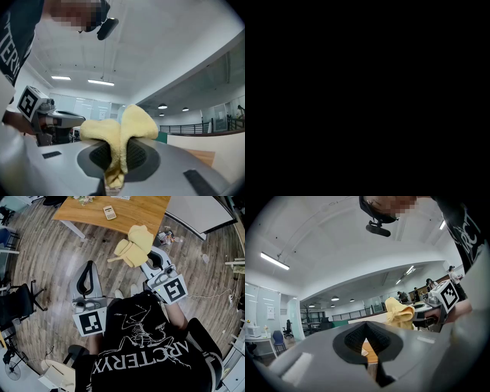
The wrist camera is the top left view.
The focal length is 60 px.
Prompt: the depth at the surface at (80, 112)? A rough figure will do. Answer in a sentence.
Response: Relative to the camera, the surface at (80, 112) sits at a depth of 312 centimeters.

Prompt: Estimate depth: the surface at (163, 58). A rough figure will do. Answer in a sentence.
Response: Relative to the camera, the surface at (163, 58) sits at a depth of 164 centimeters.

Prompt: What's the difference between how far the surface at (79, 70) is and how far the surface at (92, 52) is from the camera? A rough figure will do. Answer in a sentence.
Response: The additional distance from the camera to the surface at (79, 70), beyond the surface at (92, 52), is 69 centimeters.

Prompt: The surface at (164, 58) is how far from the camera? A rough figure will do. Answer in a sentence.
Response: From where the picture was taken, the surface at (164, 58) is about 160 centimeters away.

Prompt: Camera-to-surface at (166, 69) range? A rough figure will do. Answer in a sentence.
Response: Measured from the camera, the surface at (166, 69) is 154 centimeters away.

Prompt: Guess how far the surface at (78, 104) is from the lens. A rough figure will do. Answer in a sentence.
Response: Along the camera's viewing axis, the surface at (78, 104) is 322 centimeters out.

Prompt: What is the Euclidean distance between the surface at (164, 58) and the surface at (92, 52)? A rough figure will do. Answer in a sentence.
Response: The distance separating the surface at (164, 58) and the surface at (92, 52) is roughly 271 centimeters.

